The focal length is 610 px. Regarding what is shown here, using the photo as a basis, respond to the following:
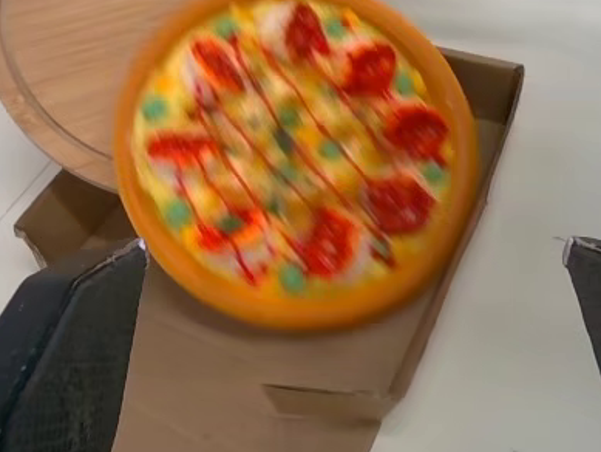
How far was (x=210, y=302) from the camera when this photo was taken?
10.05 inches

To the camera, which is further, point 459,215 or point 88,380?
point 459,215

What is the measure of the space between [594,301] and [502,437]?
160 millimetres

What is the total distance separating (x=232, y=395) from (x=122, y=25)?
0.598 feet

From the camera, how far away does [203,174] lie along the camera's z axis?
0.27 m

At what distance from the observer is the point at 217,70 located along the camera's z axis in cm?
27.9

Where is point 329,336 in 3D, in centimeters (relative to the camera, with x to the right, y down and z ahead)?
(1.3, 4.8, 27.0)

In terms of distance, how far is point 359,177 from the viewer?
0.27m

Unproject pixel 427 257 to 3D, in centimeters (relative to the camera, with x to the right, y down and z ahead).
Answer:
(5.4, 1.3, 26.1)

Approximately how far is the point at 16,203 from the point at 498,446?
27.7 cm

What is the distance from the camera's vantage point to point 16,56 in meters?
0.28

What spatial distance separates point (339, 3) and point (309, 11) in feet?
0.05

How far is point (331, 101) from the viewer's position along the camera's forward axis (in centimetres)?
27.9

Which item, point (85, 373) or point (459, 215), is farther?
point (459, 215)

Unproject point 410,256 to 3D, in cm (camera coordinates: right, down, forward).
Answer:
(4.7, 1.3, 26.0)

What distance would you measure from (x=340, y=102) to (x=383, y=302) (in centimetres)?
9.3

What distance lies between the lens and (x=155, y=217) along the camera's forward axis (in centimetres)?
26.2

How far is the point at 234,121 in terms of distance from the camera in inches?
10.86

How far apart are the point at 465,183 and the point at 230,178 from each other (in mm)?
104

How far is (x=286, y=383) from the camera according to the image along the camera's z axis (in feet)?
0.85

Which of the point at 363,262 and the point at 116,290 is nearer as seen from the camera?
the point at 116,290
